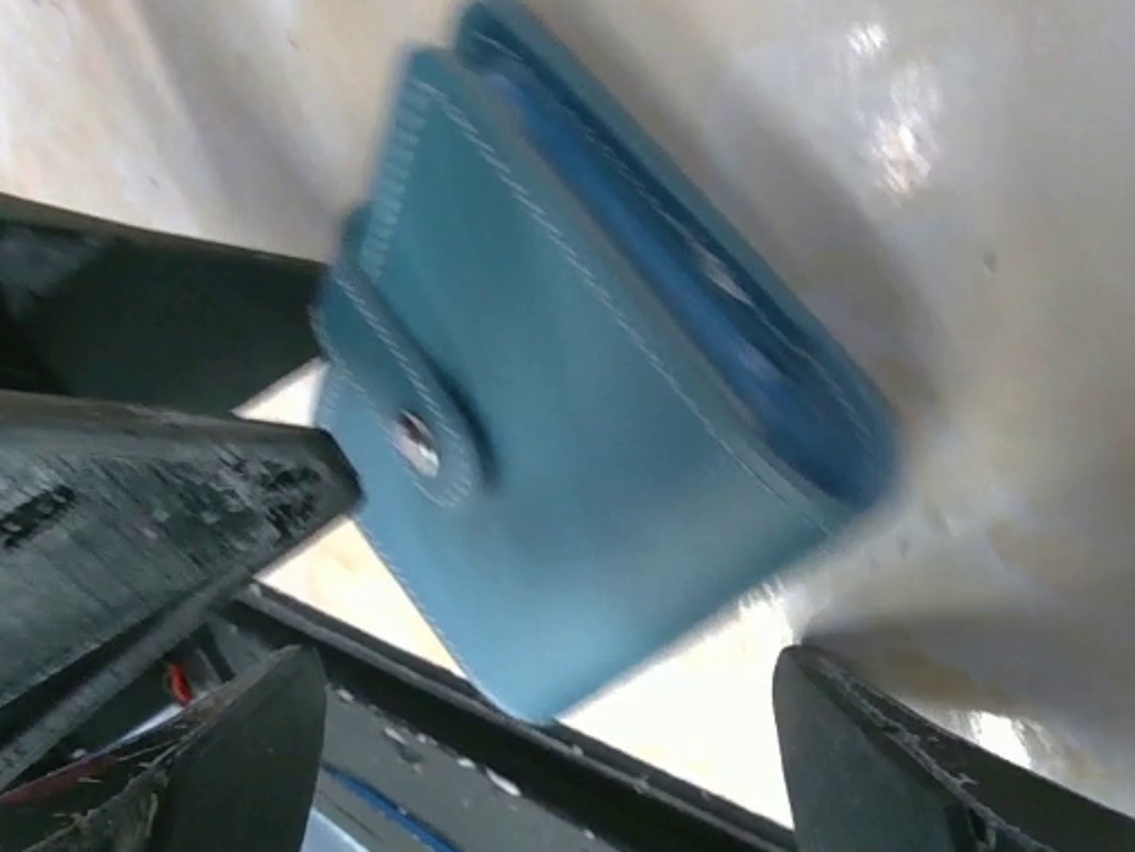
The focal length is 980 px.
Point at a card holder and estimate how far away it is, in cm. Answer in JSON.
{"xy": [606, 420], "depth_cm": 12.1}
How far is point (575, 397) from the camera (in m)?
0.123
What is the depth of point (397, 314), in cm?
14.2
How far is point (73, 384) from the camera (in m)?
0.174
